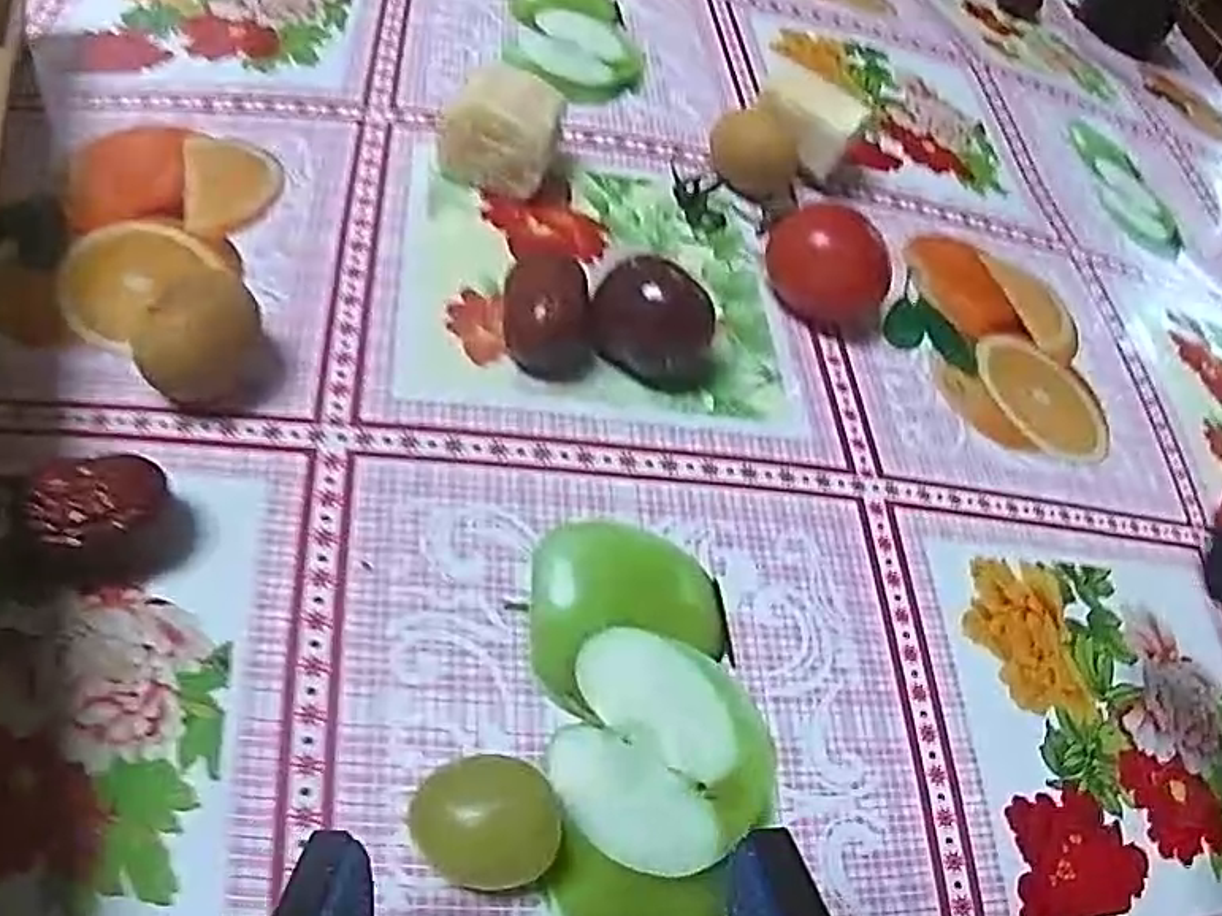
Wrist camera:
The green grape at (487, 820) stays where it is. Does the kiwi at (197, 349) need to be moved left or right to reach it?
Right.

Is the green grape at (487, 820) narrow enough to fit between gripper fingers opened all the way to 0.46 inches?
No.

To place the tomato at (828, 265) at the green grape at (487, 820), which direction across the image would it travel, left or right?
Left.

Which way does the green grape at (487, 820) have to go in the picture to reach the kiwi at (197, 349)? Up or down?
Up.

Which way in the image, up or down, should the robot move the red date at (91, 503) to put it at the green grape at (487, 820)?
Down.

